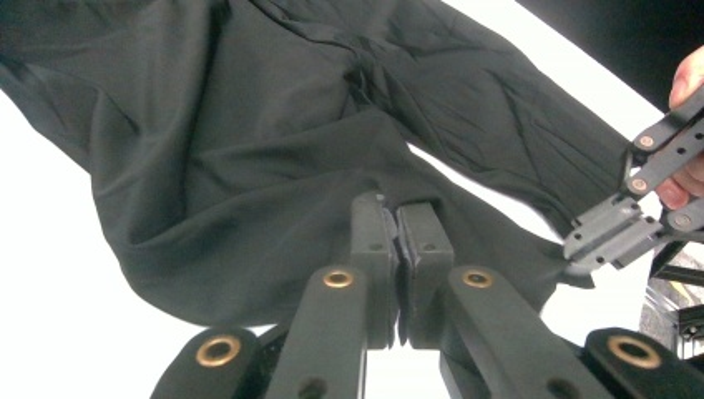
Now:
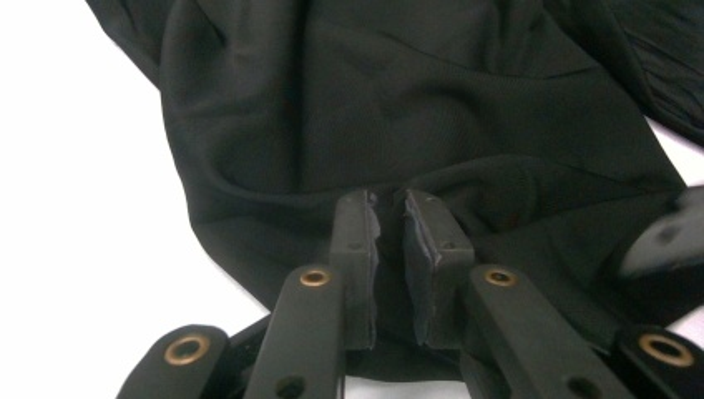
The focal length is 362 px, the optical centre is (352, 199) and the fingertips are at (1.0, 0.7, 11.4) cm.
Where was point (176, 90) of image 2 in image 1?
[99, 174]
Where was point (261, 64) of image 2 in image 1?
[165, 148]
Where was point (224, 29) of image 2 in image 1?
[133, 119]
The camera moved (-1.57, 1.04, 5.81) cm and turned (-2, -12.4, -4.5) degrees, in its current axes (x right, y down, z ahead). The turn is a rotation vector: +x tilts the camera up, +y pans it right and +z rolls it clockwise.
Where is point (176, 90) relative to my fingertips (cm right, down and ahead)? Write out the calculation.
Same point in image 1: (99, 174)
Lens distortion: small
With the camera's turn undone = (99, 174) rotated by (2, 12.4, 4.5) degrees = (204, 150)
Disparity in y = 150 - 90 = 60 px
Pixels from centre = 150 - 199 = -49 px
Depth = (focal length * move down - pixels from centre * move ahead) / disparity = (362 * 1.04 - (-49) * 5.81) / 60 = (376.48 - (-284.69)) / 60 = 661.17 / 60 = 11.0 cm
Right of the camera = (x - centre x) * depth / focal length = (176 - 352) * 11.0 / 362 = -5.3 cm
Down from the camera = (y - centre y) * depth / focal length = (90 - 199) * 11.0 / 362 = -3.3 cm
From the fingertips = (right, down, depth) - fingertips = (-5.3, -3.3, 11.0) - (1.0, 0.7, 11.4) = (-6.3, -4.0, -0.4) cm
Between the fingers? no
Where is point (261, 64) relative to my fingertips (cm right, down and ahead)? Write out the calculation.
Same point in image 1: (165, 148)
Lens distortion: small
With the camera's turn undone = (165, 148) rotated by (2, 12.4, 4.5) degrees = (259, 129)
Disparity in y = 129 - 64 = 65 px
Pixels from centre = 129 - 199 = -70 px
Depth = (focal length * move down - pixels from centre * move ahead) / disparity = (362 * 1.04 - (-70) * 5.81) / 65 = (376.48 - (-406.7)) / 65 = 783.18 / 65 = 12.0 cm
Right of the camera = (x - centre x) * depth / focal length = (261 - 352) * 12.0 / 362 = -3.0 cm
Down from the camera = (y - centre y) * depth / focal length = (64 - 199) * 12.0 / 362 = -4.5 cm
From the fingertips = (right, down, depth) - fingertips = (-3.0, -4.5, 12.0) - (1.0, 0.7, 11.4) = (-4.0, -5.2, 0.6) cm
Between the fingers? no
